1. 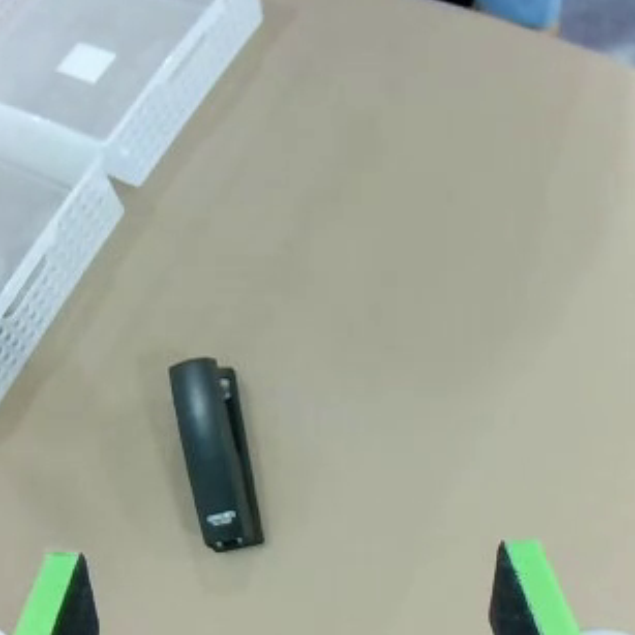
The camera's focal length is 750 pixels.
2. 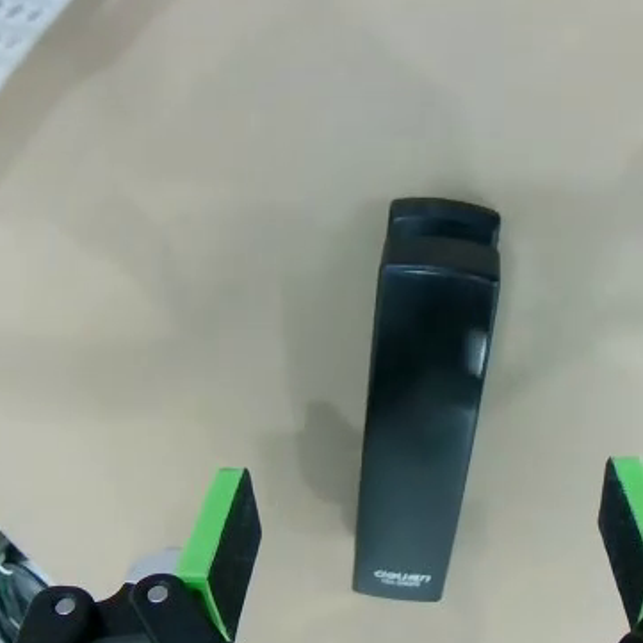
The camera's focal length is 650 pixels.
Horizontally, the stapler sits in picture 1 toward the left.
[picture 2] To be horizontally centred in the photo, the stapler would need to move left.
